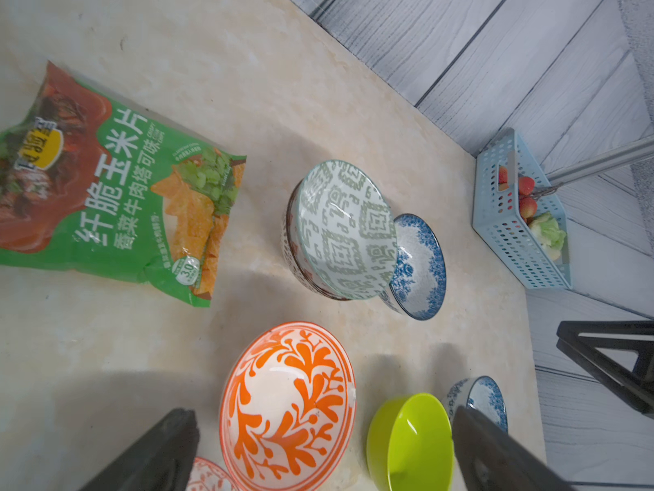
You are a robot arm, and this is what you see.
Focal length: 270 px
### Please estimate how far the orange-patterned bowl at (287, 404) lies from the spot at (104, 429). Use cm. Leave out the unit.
13.1

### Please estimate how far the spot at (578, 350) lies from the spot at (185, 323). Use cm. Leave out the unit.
34.8

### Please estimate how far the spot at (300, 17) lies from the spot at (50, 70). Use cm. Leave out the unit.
30.2

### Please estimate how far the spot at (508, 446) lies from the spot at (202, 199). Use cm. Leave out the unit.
21.2

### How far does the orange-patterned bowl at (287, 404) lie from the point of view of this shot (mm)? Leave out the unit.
234

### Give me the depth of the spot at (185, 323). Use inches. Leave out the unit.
8.2

